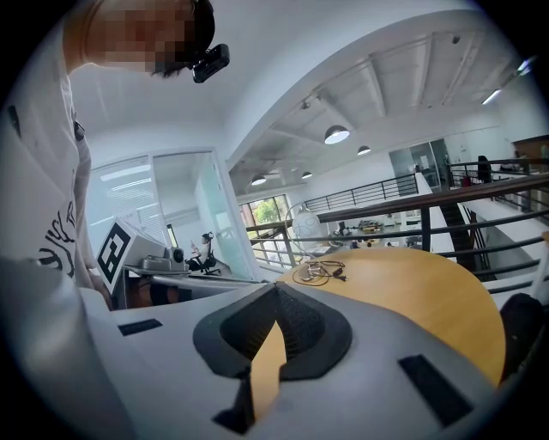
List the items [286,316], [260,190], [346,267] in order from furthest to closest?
[260,190]
[346,267]
[286,316]

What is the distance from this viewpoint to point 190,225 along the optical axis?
2.847m

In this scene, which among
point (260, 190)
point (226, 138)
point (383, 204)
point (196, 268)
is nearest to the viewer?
point (383, 204)

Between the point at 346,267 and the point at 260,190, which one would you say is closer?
the point at 346,267

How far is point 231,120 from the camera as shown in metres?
1.612

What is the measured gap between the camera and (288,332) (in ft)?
0.257

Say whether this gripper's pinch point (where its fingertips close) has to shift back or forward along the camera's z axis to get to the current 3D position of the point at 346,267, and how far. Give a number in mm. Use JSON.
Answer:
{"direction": "forward", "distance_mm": 529}

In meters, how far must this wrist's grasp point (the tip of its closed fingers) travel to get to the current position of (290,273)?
0.713

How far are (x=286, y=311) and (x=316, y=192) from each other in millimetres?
6637

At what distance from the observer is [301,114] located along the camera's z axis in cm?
280.1

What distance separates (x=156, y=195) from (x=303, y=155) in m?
4.983

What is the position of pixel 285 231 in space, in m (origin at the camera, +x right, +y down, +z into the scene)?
(0.111, 0.138, 1.577)

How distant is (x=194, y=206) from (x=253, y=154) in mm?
2467

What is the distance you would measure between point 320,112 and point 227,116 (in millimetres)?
2614

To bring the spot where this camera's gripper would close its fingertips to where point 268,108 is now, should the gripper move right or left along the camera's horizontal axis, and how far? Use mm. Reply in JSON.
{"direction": "left", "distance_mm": 66}

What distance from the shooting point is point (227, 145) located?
5.957 feet

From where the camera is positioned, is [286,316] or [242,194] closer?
[286,316]

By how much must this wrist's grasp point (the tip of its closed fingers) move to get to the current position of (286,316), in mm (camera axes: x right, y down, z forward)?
(15, 19, -22)

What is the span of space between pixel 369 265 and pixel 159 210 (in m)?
2.097

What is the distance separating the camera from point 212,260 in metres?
2.802

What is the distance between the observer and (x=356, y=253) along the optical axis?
732 mm

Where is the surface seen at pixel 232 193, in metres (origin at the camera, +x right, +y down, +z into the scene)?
(-0.671, -0.404, 1.893)

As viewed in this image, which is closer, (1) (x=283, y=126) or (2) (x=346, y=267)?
(2) (x=346, y=267)

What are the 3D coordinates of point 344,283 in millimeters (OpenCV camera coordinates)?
(317, 291, 527)

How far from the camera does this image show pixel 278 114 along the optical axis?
3.842ft

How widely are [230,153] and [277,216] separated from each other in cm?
431.7

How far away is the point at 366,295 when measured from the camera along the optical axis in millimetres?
407
